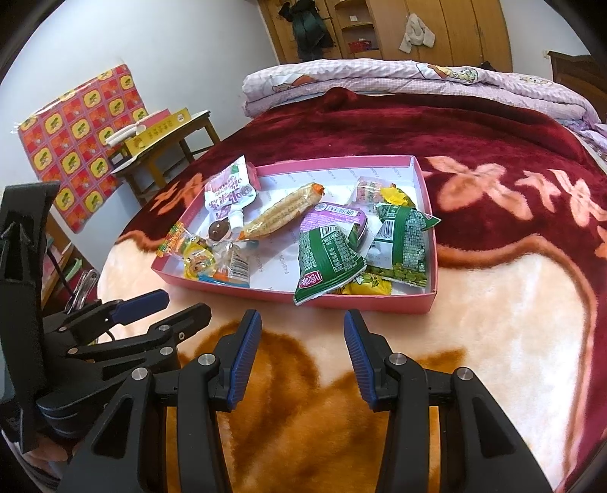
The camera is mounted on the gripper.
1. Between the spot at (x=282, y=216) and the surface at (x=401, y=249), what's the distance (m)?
0.112
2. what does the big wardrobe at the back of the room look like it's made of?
it looks like it's made of light brown wood.
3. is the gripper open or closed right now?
it's open
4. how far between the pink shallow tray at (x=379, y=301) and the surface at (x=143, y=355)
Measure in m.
0.142
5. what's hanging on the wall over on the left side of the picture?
it's a red and pink checkered sheet with yellow patches on it.
